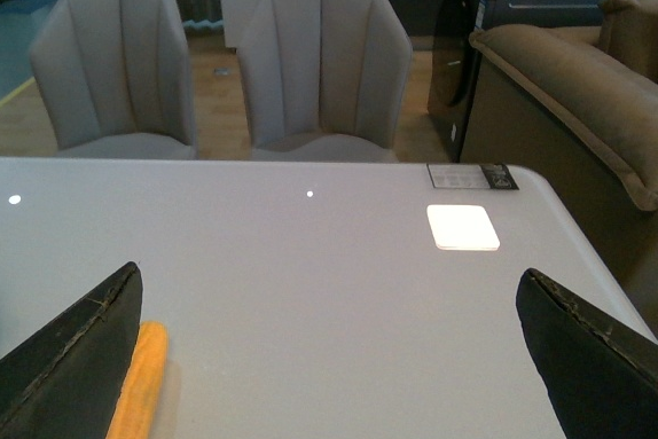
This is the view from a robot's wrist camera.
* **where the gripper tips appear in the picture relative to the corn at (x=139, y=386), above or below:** Above
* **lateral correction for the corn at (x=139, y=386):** Left
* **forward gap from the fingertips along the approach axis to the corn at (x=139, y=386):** 17.8 cm
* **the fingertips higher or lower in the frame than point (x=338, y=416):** Higher
